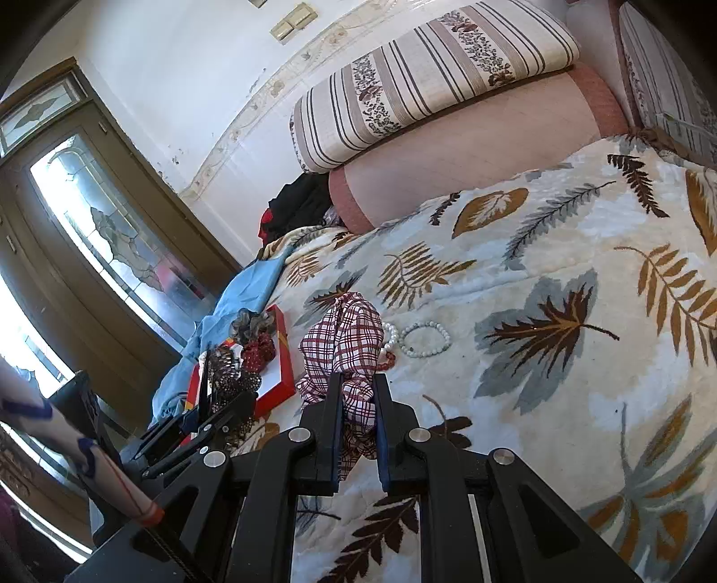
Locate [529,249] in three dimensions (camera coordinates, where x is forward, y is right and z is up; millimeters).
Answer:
(287, 220, 75)

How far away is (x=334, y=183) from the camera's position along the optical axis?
708mm

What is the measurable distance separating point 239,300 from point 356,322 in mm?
794

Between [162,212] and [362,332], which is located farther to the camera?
[162,212]

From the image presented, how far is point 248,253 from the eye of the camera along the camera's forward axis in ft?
4.778

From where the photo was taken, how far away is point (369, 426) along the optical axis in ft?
0.312

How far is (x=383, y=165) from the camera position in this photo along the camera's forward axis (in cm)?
58.4

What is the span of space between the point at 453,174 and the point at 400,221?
165 millimetres

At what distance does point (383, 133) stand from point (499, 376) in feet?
1.755

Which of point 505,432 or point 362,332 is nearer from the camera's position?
point 362,332

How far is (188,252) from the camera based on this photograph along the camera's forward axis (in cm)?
121.3

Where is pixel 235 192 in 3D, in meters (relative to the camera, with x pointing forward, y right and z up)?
(1.159, -0.575, 0.565)

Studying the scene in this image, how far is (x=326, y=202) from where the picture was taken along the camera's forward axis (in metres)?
0.814

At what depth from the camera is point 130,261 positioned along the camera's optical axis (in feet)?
3.166

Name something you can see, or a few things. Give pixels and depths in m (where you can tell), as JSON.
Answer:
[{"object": "maroon-and-white checked fabric scrunchie", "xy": [343, 345], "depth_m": 0.123}, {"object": "glazed wooden door", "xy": [103, 233]}]

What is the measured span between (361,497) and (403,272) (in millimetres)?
326

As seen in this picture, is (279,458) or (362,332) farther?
(362,332)

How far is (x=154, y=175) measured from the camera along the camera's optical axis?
1.048 meters
